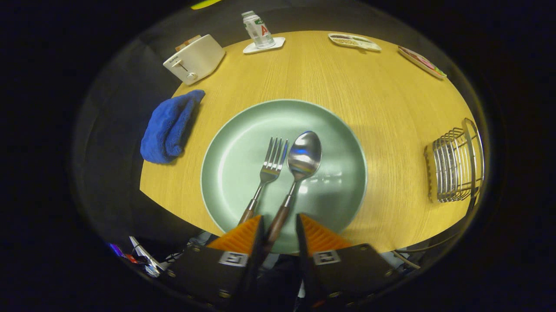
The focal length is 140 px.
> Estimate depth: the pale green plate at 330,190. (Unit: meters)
Its depth is about 0.164 meters.
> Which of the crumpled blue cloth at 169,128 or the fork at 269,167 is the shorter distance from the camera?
Should be the fork.
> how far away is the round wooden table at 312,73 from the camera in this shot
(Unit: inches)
Maybe 9.8 inches.
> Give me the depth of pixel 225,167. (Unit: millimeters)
It's 213 millimeters away.
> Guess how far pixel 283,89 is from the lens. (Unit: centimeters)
Approximately 25.2 centimeters.
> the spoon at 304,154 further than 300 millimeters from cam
no
